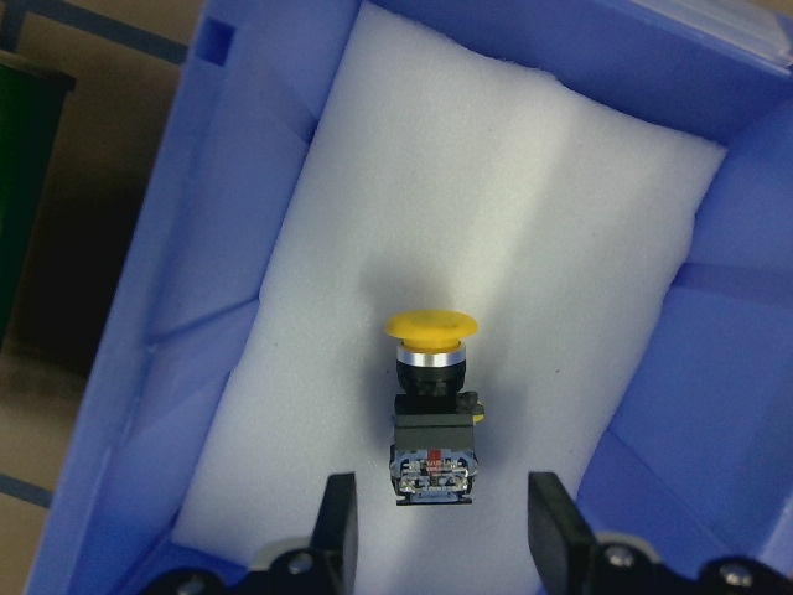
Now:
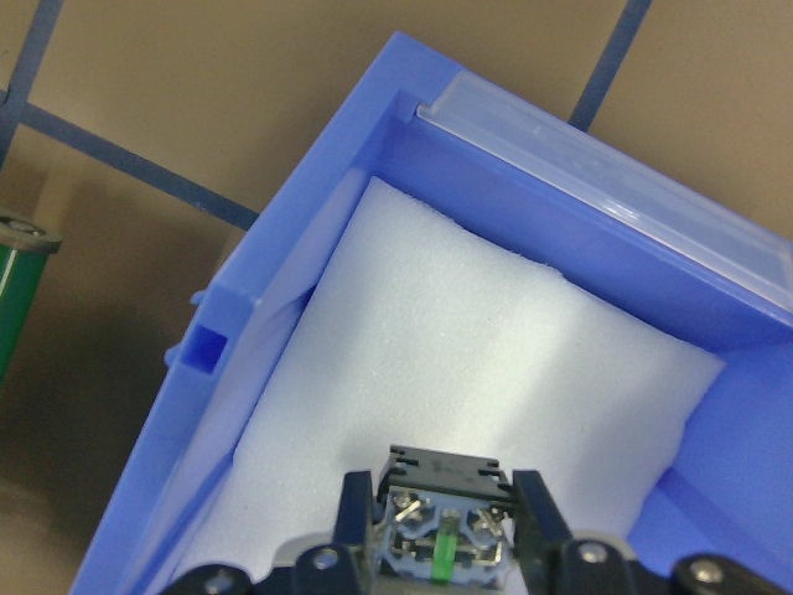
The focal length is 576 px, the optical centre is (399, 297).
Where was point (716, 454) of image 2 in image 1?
[727, 225]
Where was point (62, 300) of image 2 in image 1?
[82, 177]
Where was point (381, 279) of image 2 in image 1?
[381, 102]
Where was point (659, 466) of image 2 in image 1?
[674, 262]
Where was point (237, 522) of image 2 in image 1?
[268, 361]
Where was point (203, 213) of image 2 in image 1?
hidden
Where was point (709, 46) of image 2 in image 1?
out of view
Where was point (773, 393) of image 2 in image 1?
[774, 149]
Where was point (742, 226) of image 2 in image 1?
out of view
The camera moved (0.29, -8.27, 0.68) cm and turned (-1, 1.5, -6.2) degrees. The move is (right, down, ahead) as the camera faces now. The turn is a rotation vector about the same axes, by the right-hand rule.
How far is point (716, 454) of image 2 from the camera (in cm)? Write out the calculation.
Match in image 1: (727, 225)
Lens distortion: small
Corrected for the turn = (727, 225) rotated by (1, -1.5, 6.2) degrees = (714, 251)
Shift in y = 251 - 454 = -203 px
Pixels from centre = 251 - 297 = -46 px
Depth = (focal length * move down - pixels from centre * move ahead) / shift = (576 * (-8.27) - (-46) * 0.68) / (-203) = (-4763.52 - (-31.28)) / (-203) = -4732.24 / (-203) = 23.3 cm
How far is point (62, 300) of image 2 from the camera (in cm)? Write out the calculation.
Match in image 1: (82, 177)
Lens distortion: small
Corrected for the turn = (82, 177) rotated by (1, -1.5, 6.2) degrees = (76, 130)
Shift in y = 130 - 300 = -170 px
Pixels from centre = 130 - 297 = -167 px
Depth = (focal length * move down - pixels from centre * move ahead) / shift = (576 * (-8.27) - (-167) * 0.68) / (-170) = (-4763.52 - (-113.56)) / (-170) = -4649.96 / (-170) = 27.4 cm
